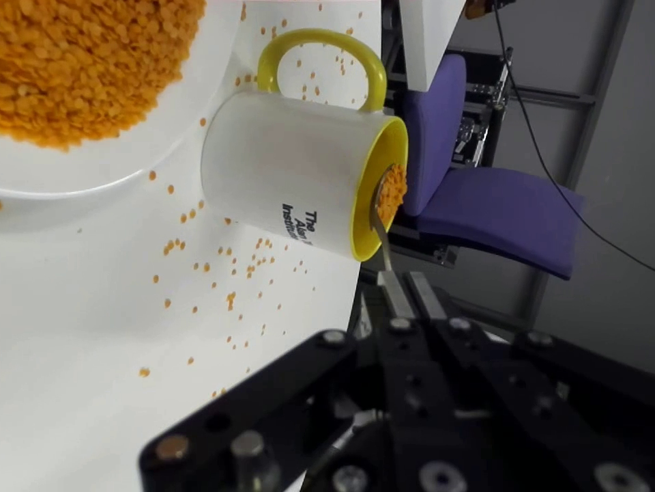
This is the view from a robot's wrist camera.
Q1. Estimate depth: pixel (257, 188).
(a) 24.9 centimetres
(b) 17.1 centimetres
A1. a

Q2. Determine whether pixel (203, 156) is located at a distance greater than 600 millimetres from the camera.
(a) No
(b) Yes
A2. a

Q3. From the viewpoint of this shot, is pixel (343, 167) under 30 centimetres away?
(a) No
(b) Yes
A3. b

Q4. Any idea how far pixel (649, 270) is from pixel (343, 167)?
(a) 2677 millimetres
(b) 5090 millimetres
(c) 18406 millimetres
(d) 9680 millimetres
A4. a

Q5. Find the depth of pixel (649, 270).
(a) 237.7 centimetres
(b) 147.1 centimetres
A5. a

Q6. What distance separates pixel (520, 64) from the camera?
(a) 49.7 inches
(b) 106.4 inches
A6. b

